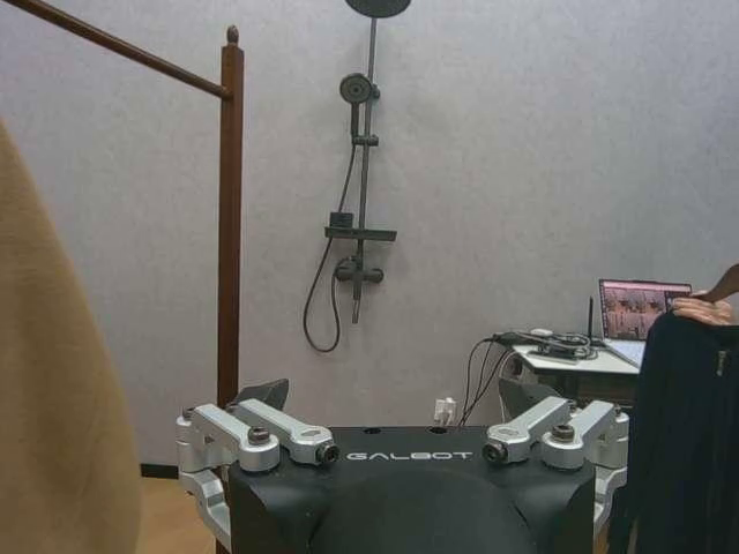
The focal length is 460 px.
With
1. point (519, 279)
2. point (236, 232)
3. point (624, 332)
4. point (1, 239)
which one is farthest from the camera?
point (519, 279)

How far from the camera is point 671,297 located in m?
1.663

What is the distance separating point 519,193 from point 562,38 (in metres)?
0.616

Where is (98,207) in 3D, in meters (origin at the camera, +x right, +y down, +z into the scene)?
(-1.135, -0.317, 1.874)

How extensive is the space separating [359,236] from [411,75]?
674 mm

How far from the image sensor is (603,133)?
5.857 feet

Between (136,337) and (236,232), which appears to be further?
(136,337)

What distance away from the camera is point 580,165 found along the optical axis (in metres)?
1.800

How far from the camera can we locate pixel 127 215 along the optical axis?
73.76 inches

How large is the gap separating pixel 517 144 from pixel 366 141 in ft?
1.977

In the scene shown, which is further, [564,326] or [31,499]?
[564,326]

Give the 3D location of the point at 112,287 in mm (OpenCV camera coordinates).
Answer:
(-1093, 19, 1904)

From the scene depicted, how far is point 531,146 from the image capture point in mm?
1798

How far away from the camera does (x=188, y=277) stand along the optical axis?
1.890 m

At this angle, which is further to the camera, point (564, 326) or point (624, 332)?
point (564, 326)

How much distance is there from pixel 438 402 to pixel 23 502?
1642mm

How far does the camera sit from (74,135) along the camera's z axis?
1.849m

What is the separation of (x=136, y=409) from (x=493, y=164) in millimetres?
1816

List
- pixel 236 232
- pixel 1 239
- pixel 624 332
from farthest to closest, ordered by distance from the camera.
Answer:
pixel 624 332, pixel 236 232, pixel 1 239

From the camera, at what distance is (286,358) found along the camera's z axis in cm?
191.0

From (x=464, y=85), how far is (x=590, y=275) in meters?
0.913

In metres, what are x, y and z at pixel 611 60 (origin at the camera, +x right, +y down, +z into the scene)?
(0.934, -0.870, 1.758)

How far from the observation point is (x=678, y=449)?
0.827m
